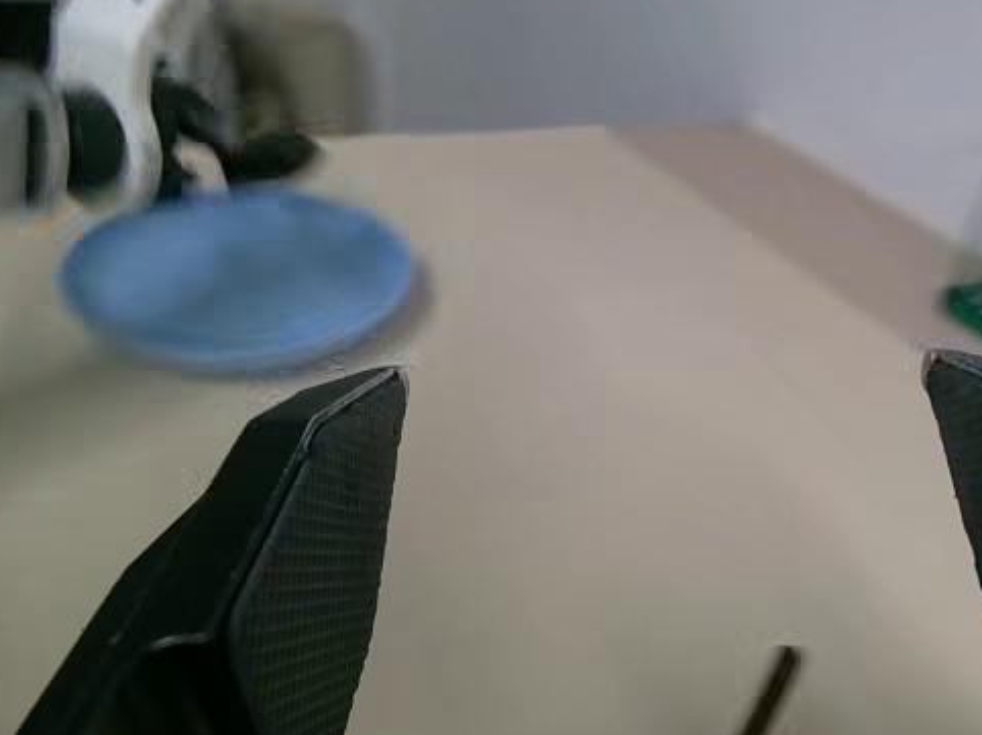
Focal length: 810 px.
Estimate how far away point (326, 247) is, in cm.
51.4
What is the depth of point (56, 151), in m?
0.34
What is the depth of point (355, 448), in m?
0.08
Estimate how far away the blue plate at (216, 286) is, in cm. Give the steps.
Real size ~ 18.3 cm
Opposite edges: (71, 306), (410, 260)
Size in pixels = sqrt((410 - 71)**2 + (306 - 260)**2) = 342 px
Distance from the camera = focal length * real size / size in pixels = 810 * 18.3 / 342 = 43.3 cm
